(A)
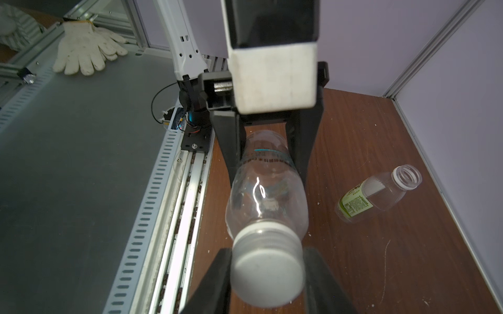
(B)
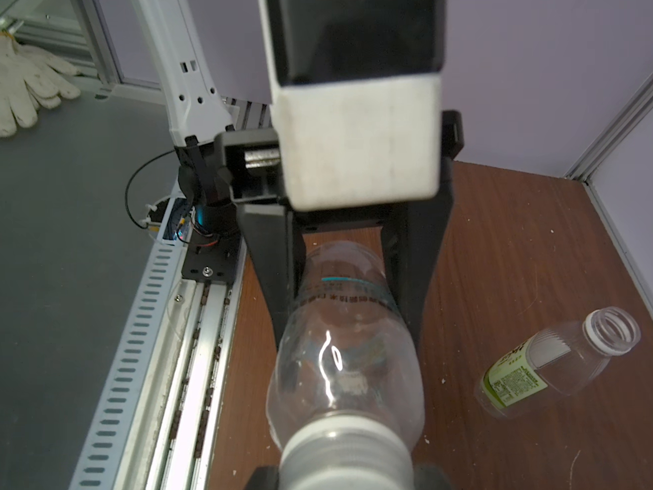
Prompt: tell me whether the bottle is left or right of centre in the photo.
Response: Right.

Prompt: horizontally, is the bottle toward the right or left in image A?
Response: Right.

